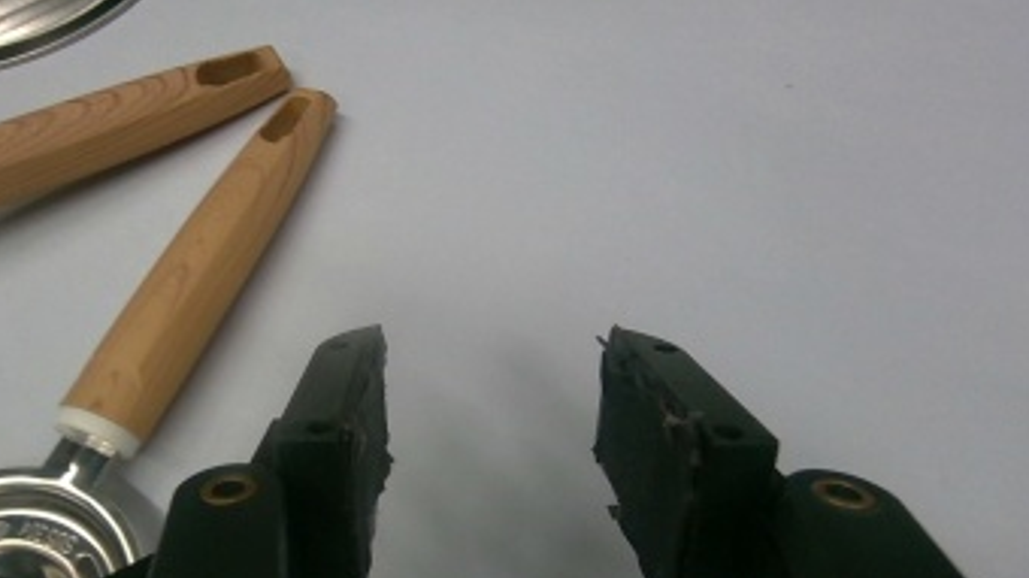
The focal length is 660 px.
Any idea how wide the handle located at (x=137, y=367) is? Answer: roughly 1.9 centimetres
Quick one: depth of the handle located at (x=137, y=367)? Answer: roughly 14.7 centimetres
